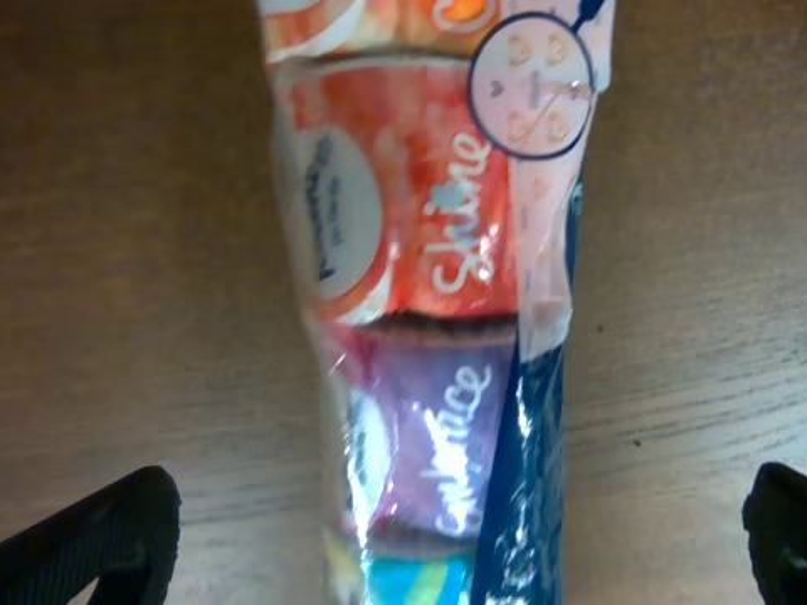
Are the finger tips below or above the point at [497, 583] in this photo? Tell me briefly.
The finger tips appear above the point at [497, 583] in the photo.
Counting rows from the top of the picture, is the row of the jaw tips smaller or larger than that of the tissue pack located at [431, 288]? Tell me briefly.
The row number is larger for the jaw tips.
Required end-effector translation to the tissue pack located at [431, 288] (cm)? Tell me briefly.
Looks like 1.0 cm to the left, 2.5 cm up and 3.2 cm forward.
